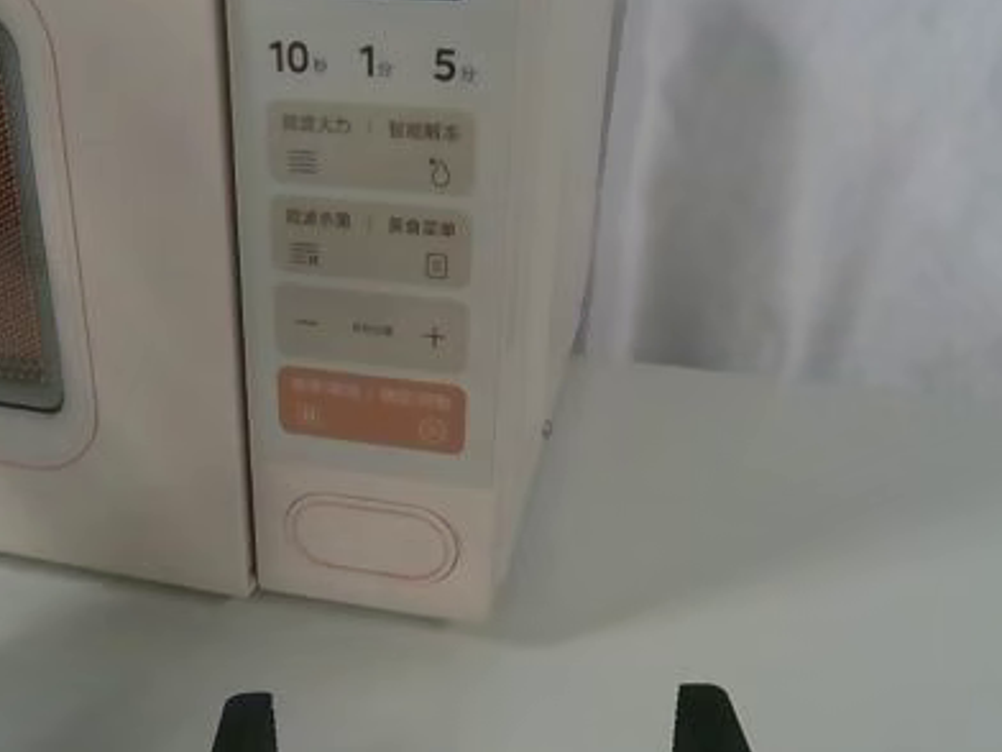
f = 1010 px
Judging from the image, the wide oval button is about 5.6 centimeters long.
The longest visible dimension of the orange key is 5.9 centimeters.
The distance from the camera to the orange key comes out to 30.5 centimeters.
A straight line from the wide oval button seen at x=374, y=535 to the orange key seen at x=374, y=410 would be 4.5 centimeters long.
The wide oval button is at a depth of 32.4 centimeters.
